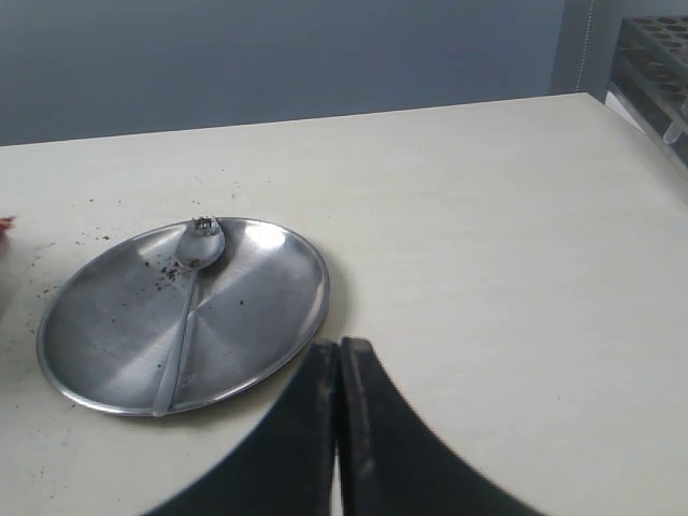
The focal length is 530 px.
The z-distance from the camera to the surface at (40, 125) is 83 cm.
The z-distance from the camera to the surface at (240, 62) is 82 cm.
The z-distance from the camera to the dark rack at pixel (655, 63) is 55 cm.
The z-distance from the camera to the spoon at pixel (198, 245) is 44 cm.
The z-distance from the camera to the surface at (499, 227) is 46 cm.
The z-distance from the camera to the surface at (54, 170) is 61 cm.
